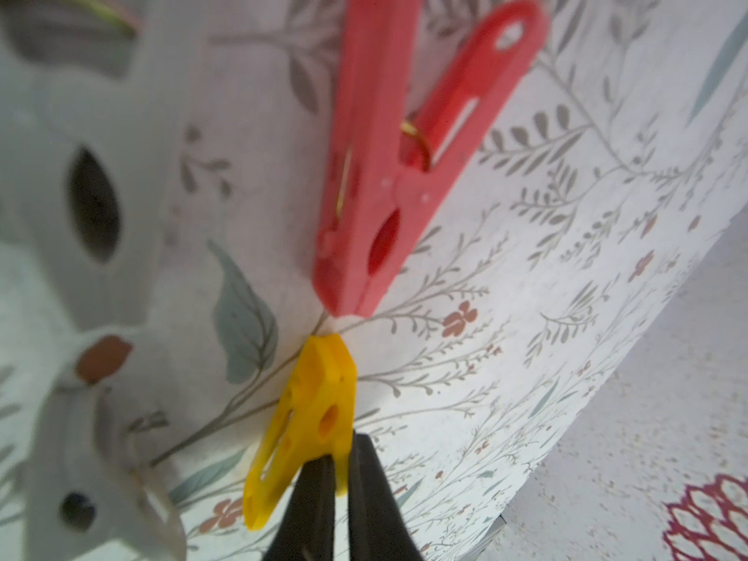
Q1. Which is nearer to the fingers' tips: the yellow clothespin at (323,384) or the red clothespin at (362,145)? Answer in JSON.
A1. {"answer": "yellow clothespin"}

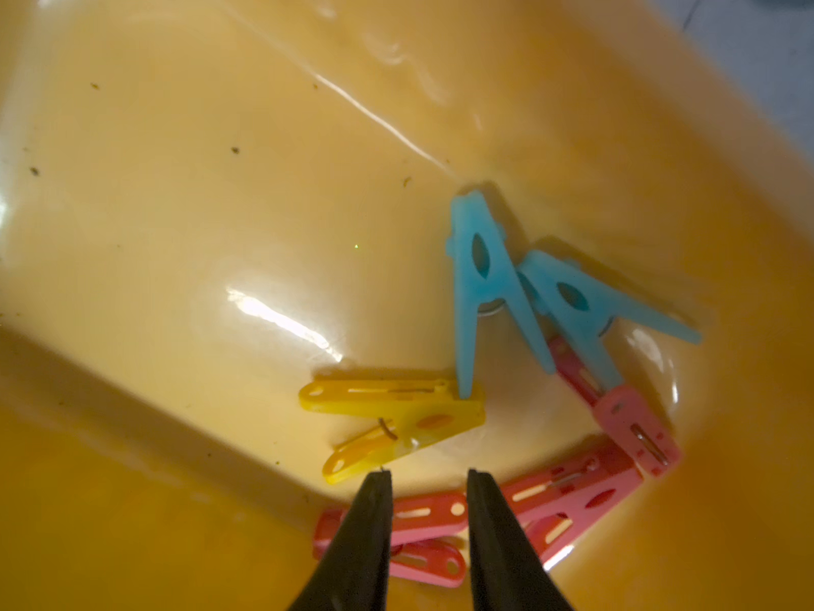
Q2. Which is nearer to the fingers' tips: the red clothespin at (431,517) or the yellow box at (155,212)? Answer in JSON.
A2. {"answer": "red clothespin"}

